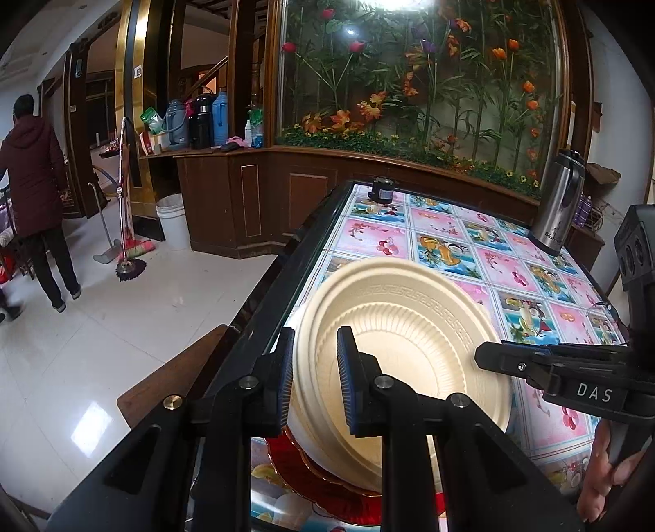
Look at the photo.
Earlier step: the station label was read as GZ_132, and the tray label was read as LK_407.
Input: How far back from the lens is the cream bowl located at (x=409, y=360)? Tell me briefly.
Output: Estimated at 159 mm.
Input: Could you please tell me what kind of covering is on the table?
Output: A colourful, picture-patterned tablecloth
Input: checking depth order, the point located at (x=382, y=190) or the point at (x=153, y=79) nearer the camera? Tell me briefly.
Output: The point located at (x=382, y=190), it seems.
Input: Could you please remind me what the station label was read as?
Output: GZ_132
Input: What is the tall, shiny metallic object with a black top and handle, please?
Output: A thermos flask or jug
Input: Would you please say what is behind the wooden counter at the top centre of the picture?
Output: It is a large panel decorated with flowers and green plants.
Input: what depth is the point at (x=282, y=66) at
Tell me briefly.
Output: Close to 1121 mm.
